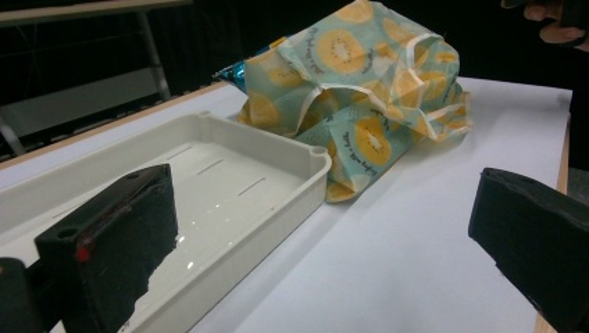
What is the distance between the spot at pixel column 327, row 43 and the spot at pixel column 93, row 163, measured point to point?
A: 0.13 m
B: 0.25 m
B

What is the distance between the spot at pixel column 138, row 93 and the spot at pixel column 10, row 178, measured point to point?
A: 1.57 m
B: 0.74 m
C: 3.34 m
D: 7.11 m
A

What is the distance between the spot at pixel column 79, row 29 and the spot at pixel column 85, row 85, measured point to point?
A: 0.15 m
B: 0.08 m
C: 0.04 m
D: 0.26 m
D

Estimate how far from the lens the spot at pixel column 443, row 272 is.
A: 0.20 m
B: 0.10 m
C: 0.05 m
A

